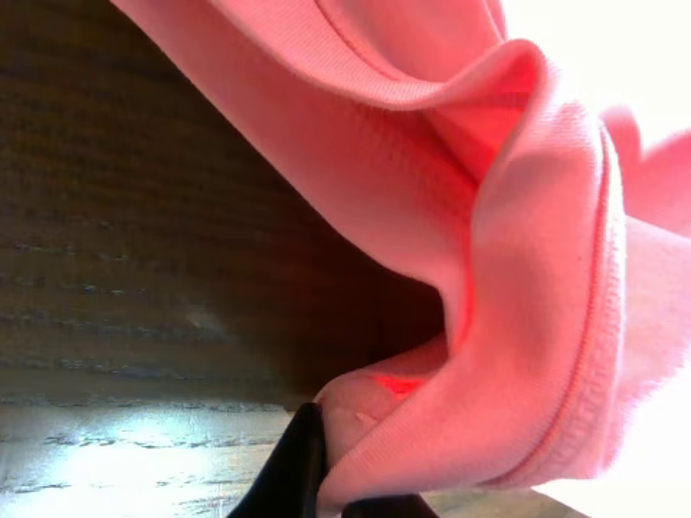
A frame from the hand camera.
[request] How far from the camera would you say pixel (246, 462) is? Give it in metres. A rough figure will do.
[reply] 0.10 metres.
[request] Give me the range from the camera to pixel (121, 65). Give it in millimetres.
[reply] 65 millimetres.
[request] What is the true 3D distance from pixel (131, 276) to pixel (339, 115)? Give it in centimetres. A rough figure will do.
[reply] 4 centimetres.
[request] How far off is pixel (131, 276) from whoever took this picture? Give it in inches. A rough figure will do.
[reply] 3 inches.
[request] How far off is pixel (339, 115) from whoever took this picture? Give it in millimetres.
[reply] 78 millimetres.
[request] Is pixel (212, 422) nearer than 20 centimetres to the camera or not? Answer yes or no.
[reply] Yes.
